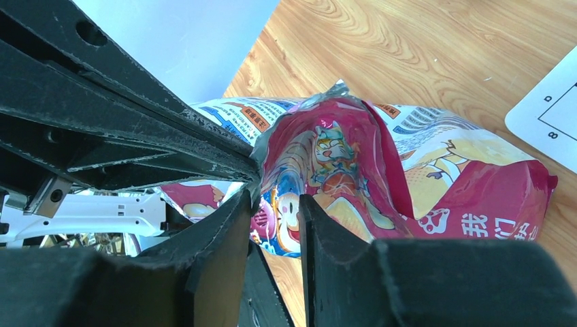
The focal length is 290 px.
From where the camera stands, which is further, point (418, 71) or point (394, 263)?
point (418, 71)

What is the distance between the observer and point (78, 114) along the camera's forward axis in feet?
0.299

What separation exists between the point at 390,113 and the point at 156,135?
227 mm

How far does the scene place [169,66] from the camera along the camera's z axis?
25.34 inches

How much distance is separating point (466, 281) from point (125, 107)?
0.106 meters

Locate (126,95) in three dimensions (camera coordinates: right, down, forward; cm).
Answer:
(-5.5, -2.3, 10.1)

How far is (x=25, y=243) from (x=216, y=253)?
0.435 meters

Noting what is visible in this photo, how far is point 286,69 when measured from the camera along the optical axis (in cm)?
54.4

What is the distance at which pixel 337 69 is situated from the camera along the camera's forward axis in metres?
0.456

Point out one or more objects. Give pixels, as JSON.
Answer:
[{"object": "bag", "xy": [340, 156]}]

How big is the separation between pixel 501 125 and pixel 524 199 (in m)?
0.126

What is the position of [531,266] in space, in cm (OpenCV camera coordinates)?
(2.8, 1.2, 3.2)

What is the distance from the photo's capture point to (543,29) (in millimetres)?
280

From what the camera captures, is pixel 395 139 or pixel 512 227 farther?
pixel 395 139

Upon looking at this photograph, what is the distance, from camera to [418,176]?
0.158 meters

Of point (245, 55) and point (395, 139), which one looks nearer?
point (395, 139)

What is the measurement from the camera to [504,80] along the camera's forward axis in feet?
0.974

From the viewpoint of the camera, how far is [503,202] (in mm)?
188
